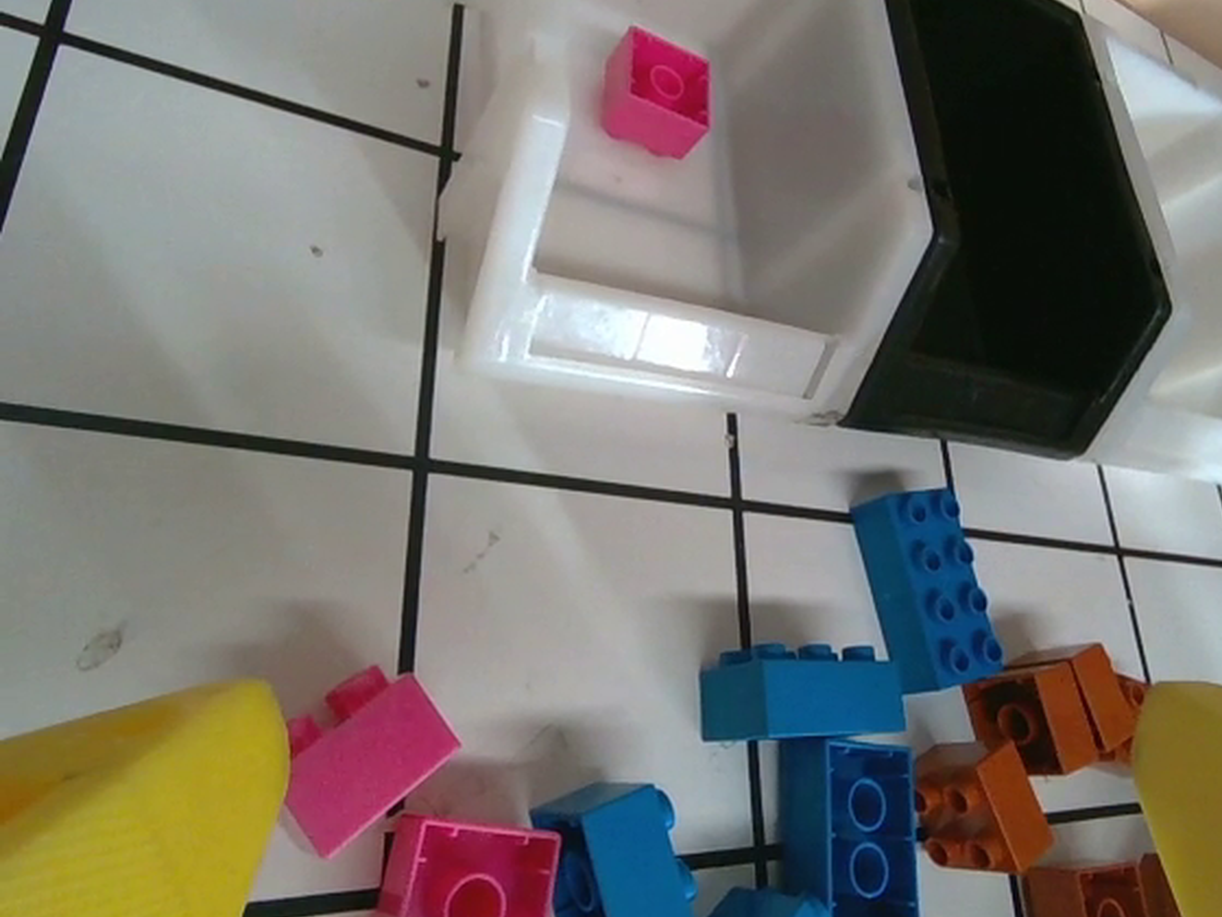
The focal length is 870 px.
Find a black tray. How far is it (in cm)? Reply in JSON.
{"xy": [963, 394], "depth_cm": 29.0}
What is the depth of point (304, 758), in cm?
16.2
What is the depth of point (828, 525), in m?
0.292
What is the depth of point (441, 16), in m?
0.281
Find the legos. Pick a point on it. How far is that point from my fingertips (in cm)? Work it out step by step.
Where the fingertips would meet: pixel (707, 723), depth ≈ 9.4 cm
Legos: pixel (801, 693), depth ≈ 22.5 cm
Ahead = object depth - fingertip depth = 22.5 - 9.4 = 13.1 cm
Right of the fingertips ≈ 2.7 cm
Down from the fingertips ≈ 4.0 cm
Total distance = sqrt(ahead^2 + right^2 + down^2) = sqrt(13.1^2 + 2.7^2 + 4.0^2) = 14.0 cm
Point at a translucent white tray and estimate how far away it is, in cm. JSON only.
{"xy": [657, 346], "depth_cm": 23.1}
